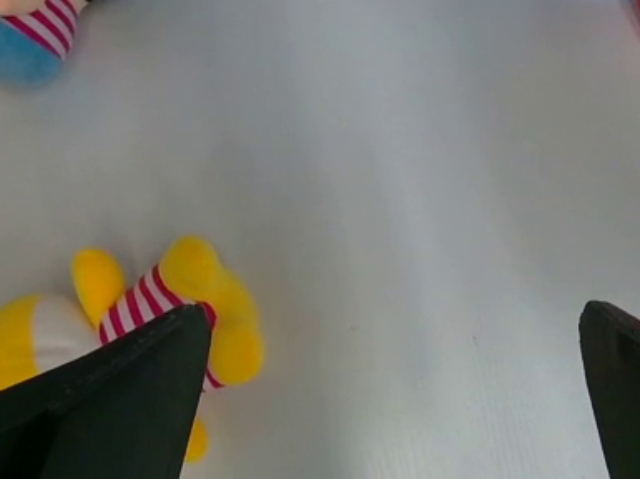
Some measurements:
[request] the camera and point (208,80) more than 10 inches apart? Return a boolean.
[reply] True
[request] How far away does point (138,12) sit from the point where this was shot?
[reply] It's 19.9 inches away.
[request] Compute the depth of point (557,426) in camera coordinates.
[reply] 17.0 inches or so.
